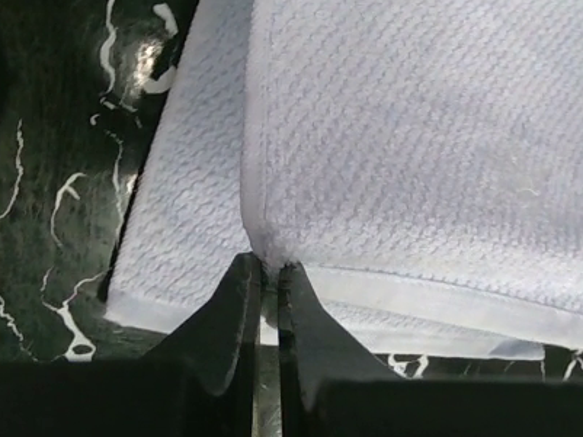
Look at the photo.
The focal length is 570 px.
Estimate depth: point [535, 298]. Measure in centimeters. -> 20.8 cm
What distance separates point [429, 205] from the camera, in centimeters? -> 18.1 cm
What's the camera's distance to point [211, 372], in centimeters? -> 7.6 cm
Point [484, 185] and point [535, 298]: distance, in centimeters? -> 5.1 cm
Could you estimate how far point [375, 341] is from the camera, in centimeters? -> 23.5 cm
